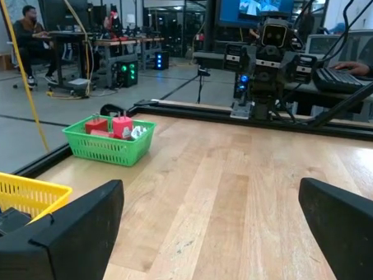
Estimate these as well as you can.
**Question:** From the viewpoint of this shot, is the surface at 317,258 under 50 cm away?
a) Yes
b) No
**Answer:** a

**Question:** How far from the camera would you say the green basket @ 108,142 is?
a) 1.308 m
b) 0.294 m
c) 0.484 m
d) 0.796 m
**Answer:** c

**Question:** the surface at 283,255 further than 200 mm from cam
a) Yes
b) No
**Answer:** a

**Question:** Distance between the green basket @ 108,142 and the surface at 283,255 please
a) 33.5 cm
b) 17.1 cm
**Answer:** a

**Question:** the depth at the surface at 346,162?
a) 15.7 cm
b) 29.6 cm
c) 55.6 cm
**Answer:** c

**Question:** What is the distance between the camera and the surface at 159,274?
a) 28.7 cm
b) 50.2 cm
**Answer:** a

